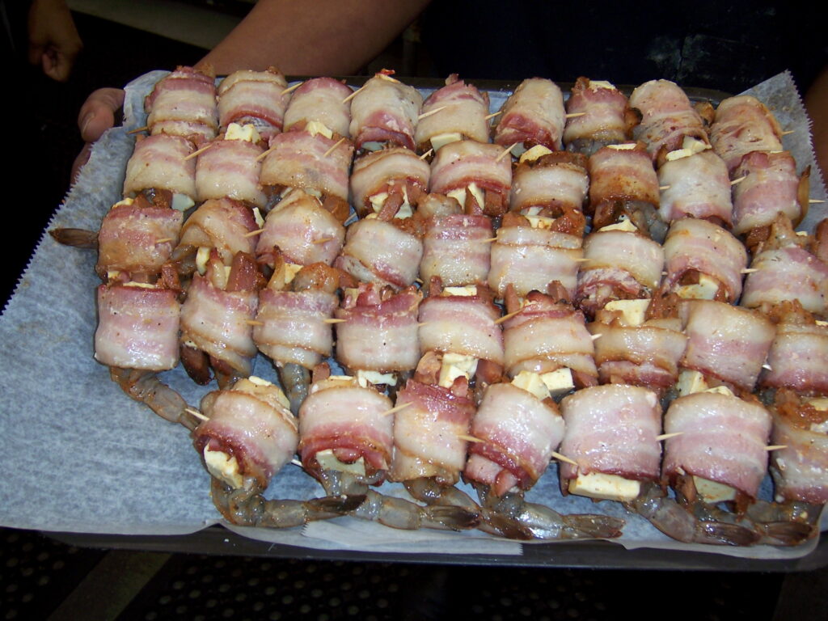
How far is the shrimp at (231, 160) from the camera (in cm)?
56.4
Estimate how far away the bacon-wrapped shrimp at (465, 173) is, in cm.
56.4
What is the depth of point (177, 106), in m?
0.545
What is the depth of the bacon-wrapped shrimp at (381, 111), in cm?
56.2
